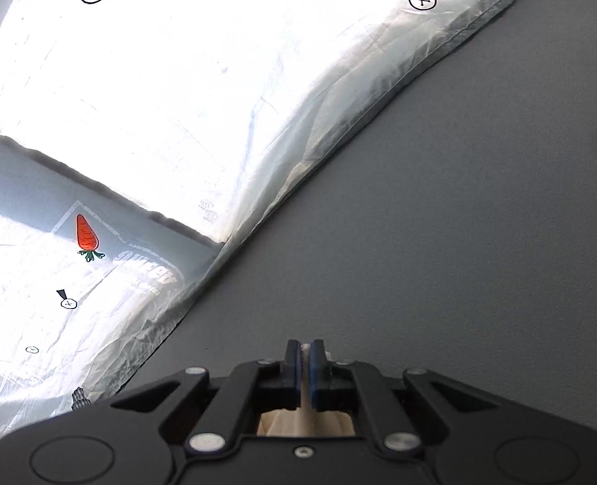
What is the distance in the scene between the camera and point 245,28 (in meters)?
0.233

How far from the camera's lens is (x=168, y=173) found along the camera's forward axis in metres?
0.305

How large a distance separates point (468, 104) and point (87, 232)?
0.398 meters

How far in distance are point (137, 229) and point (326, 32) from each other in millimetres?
280

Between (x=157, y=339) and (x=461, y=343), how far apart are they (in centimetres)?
41.8

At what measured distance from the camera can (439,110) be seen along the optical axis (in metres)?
0.249

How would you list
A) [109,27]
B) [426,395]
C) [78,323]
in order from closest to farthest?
[426,395] → [109,27] → [78,323]

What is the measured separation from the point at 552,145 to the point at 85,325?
1.967ft

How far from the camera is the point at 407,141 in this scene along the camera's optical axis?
0.262 meters

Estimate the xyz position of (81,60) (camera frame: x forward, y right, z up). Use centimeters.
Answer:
(20.3, -18.0, 15.5)

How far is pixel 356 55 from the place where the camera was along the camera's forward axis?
293 millimetres

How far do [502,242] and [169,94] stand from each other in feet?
0.908

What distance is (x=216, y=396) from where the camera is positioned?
72 millimetres

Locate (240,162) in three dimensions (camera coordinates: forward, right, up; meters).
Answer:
(0.322, -0.057, 0.080)

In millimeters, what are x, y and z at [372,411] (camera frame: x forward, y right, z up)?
(64, 16, -36)

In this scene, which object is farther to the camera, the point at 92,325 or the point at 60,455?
the point at 92,325

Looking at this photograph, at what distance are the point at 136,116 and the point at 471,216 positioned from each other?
0.278 metres

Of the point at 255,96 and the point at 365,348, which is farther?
the point at 255,96

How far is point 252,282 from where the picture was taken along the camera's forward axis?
0.338m

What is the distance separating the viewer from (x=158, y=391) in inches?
2.99

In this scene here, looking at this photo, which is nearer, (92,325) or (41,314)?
(41,314)

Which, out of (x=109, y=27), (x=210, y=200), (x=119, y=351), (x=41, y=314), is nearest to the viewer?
(x=109, y=27)

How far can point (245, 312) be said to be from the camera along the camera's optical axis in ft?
1.065
